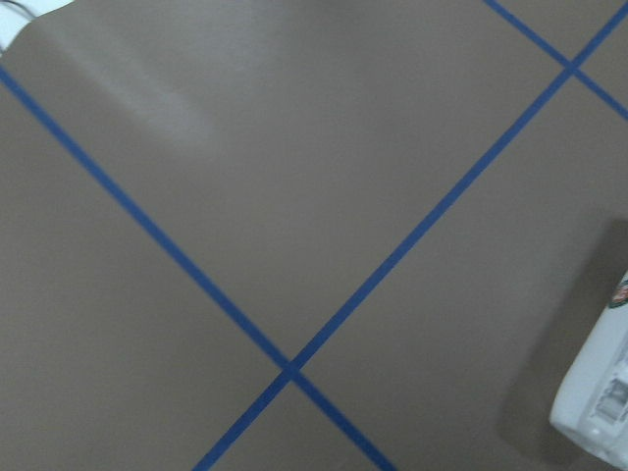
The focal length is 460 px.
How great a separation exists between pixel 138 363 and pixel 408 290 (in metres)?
0.240

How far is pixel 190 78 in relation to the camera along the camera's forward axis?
0.436 metres

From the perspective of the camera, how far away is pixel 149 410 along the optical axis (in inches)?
14.72

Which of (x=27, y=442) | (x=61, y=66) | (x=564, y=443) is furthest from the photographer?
(x=61, y=66)

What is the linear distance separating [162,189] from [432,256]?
0.828ft

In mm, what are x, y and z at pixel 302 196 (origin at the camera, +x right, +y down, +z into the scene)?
(-11, -37, 419)

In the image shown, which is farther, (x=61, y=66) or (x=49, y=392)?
(x=61, y=66)

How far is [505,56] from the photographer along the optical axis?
463 millimetres

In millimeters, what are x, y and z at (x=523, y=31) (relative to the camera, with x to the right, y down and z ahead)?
(217, -213, 470)

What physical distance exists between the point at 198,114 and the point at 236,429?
28.3cm

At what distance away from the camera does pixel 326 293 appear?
0.403 meters

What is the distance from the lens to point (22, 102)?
42.1cm

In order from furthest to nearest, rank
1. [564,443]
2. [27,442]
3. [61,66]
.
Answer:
[61,66], [564,443], [27,442]

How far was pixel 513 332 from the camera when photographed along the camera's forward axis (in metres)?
0.406

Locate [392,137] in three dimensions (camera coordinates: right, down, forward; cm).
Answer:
(7.5, -9.5, 43.7)

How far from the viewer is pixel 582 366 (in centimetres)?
37.3

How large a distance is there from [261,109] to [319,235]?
5.29 inches

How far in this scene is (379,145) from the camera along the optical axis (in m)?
0.434

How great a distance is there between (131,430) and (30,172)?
0.243 meters

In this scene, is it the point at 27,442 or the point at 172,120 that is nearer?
the point at 27,442

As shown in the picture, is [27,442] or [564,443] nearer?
[27,442]

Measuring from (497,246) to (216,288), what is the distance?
0.846ft

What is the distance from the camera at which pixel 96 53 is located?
43.6 cm
